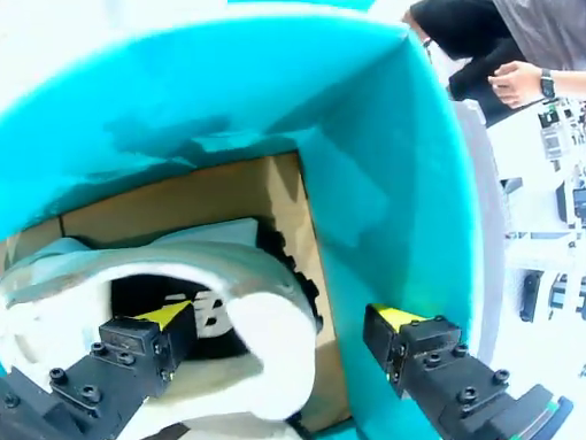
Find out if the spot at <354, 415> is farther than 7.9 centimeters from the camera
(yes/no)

yes

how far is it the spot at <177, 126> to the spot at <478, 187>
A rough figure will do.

35 centimeters

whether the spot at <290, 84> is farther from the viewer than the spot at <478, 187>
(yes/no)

no

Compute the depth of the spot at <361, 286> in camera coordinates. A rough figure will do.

13 centimeters

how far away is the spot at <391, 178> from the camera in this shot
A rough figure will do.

9 centimeters

